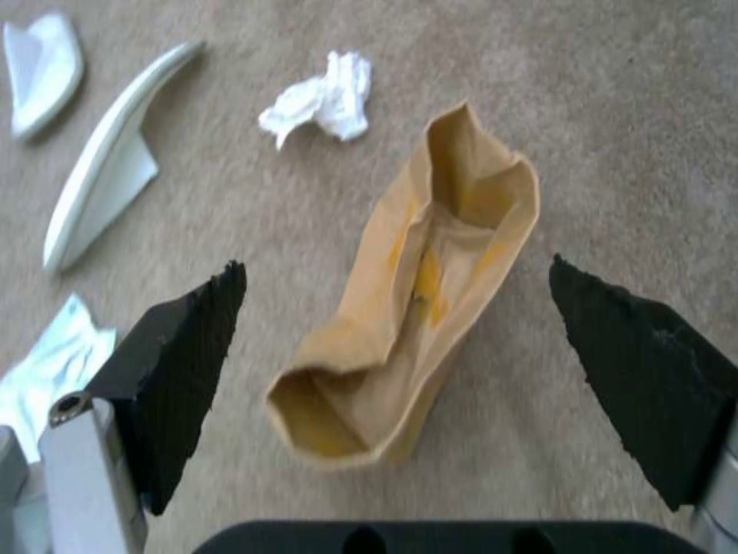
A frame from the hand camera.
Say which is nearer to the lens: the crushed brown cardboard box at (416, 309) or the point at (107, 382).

point at (107, 382)

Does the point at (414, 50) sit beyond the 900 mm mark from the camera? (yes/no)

no

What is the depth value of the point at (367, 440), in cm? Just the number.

23.3

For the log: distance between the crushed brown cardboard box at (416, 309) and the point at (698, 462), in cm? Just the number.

18.0

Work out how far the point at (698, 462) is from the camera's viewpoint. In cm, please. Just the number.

7.1

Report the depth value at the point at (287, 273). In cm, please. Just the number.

31.0

